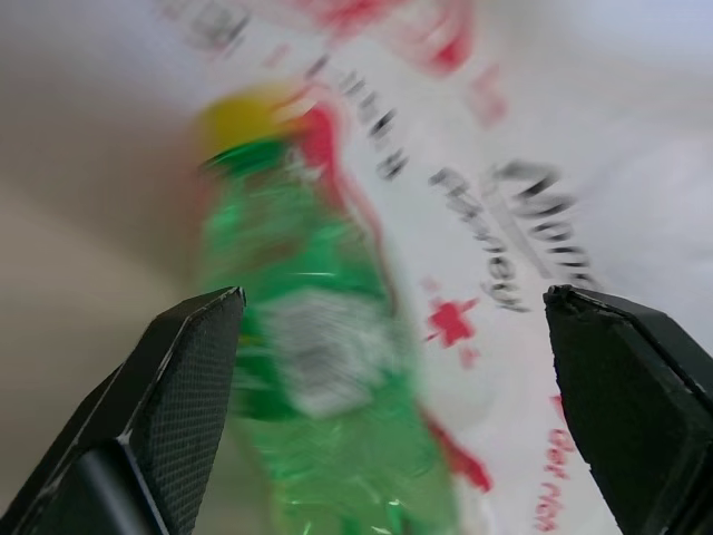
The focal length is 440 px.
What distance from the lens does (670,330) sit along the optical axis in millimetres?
70

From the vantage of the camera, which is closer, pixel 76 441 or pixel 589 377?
pixel 76 441

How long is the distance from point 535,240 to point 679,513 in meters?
0.17

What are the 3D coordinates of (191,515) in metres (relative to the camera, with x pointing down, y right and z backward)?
(0.041, -0.026, -0.071)

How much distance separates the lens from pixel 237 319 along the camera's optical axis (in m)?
0.10

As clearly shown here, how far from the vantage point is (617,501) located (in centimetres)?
7.2

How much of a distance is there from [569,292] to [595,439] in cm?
3.0

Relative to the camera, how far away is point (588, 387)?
0.270ft

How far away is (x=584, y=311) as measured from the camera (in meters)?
0.08

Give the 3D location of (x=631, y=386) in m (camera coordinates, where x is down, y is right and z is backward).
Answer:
(0.019, 0.046, -0.070)

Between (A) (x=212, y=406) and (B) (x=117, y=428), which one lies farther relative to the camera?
(A) (x=212, y=406)

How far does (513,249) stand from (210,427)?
0.17m

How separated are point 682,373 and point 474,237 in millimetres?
139

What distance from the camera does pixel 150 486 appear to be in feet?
0.20

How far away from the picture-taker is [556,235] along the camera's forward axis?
22.8cm

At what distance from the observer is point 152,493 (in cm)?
6.1

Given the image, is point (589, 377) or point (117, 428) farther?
point (589, 377)

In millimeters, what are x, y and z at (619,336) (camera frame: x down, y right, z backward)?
(11, 43, -70)

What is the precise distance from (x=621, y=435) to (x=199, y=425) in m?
0.07

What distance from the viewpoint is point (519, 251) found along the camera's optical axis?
21.0 cm
